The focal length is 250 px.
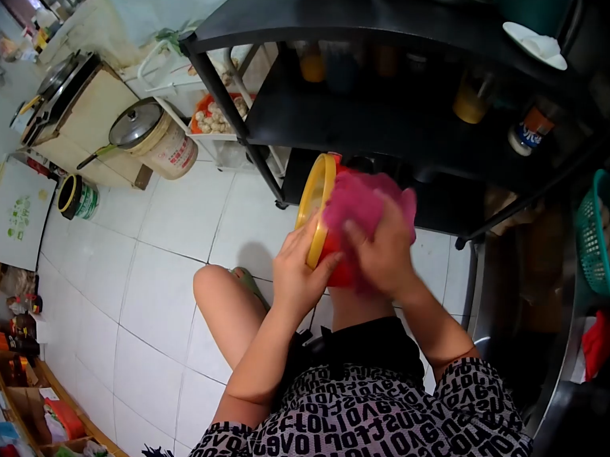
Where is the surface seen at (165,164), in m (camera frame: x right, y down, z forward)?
(-0.678, -0.310, 1.023)

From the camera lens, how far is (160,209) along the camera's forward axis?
1133mm

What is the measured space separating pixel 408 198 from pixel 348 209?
13.6 centimetres

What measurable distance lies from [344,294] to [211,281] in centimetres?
28.8

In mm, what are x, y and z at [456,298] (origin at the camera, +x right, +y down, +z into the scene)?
(623, 287, 836)

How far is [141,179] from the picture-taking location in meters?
1.129

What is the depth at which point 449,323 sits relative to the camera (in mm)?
295

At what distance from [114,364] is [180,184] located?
3.645ft

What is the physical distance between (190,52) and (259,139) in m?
0.310

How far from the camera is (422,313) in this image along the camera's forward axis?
292mm

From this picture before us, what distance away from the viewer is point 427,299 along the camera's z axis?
28.5 cm

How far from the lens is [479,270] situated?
0.737 meters

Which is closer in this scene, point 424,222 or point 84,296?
point 424,222

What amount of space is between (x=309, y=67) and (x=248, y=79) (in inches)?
15.94

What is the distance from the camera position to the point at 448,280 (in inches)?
33.49

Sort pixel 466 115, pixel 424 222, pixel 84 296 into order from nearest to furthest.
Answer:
1. pixel 466 115
2. pixel 424 222
3. pixel 84 296

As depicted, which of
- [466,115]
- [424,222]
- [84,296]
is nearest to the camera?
[466,115]

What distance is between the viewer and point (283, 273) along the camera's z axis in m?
0.310

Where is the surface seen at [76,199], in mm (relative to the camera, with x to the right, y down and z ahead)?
(-1390, -170, 995)

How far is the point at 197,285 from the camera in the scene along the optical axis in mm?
510

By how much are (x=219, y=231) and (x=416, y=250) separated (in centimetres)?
84.3
